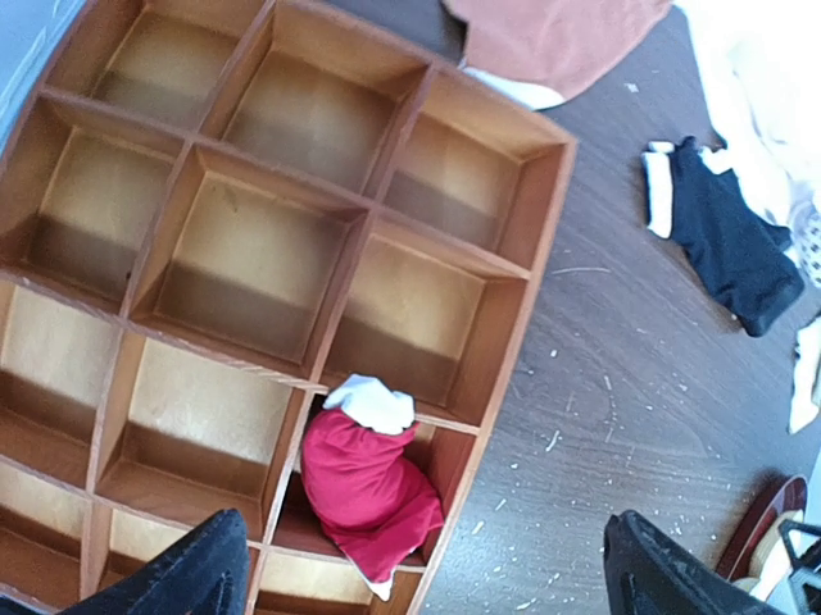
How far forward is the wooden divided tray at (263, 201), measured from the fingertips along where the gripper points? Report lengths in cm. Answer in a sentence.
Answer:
Moving straight along its axis, the tool tip reaches the level of the wooden divided tray at (263, 201) after 15.5 cm.
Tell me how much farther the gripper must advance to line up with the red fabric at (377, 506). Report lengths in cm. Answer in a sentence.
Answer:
Ignoring sideways offset, the red fabric at (377, 506) is ahead of the fingertips along the gripper's pointing direction by 7.4 cm.
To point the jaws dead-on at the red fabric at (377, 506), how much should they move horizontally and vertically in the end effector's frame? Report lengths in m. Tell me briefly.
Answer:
The gripper should go 0.024 m left and 0.075 m down.
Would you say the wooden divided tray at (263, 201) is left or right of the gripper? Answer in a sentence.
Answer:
To bring the tool in line with the wooden divided tray at (263, 201), nudge it left.
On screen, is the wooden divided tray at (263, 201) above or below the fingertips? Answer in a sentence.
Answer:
The wooden divided tray at (263, 201) appears above the fingertips in the photo.
